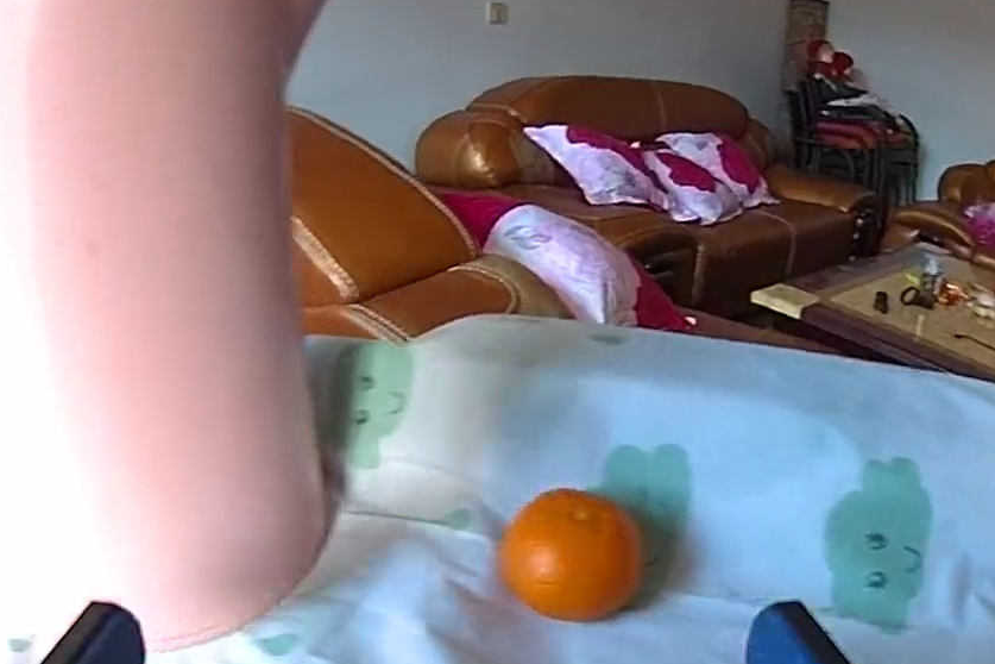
Q1. In standard pixel coordinates, does the pink kettle at (x=70, y=89) have a smaller x-coordinate than the orange at (x=572, y=545)?
A1. Yes.

Q2. Sweeping upward from the bottom border of the picture, would the orange at (x=572, y=545) be reached before the pink kettle at (x=70, y=89)?
A2. Yes.

Q3. Working left-to-right across the frame, which of the pink kettle at (x=70, y=89) and the orange at (x=572, y=545) gets handled last, the orange at (x=572, y=545) or the pink kettle at (x=70, y=89)?
A3. The orange.

Q4. If the camera's view of one object were obstructed by the other after lining them up, which would be doing the obstructing, the orange at (x=572, y=545) or the pink kettle at (x=70, y=89)?
A4. The pink kettle.

